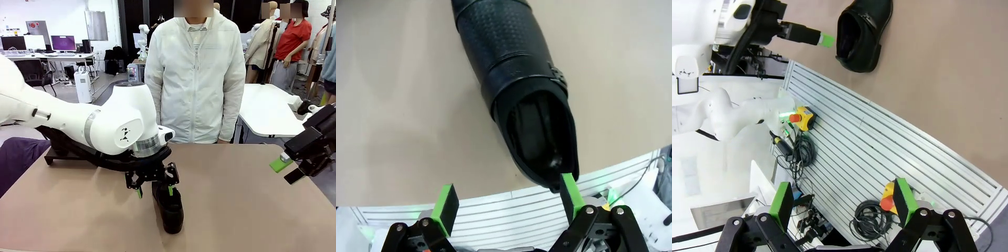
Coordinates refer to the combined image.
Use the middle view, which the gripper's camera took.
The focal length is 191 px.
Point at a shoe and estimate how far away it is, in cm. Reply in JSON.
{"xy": [512, 78], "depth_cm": 14.1}
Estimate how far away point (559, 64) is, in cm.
23.3
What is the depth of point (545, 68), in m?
0.151
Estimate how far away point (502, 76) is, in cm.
14.5
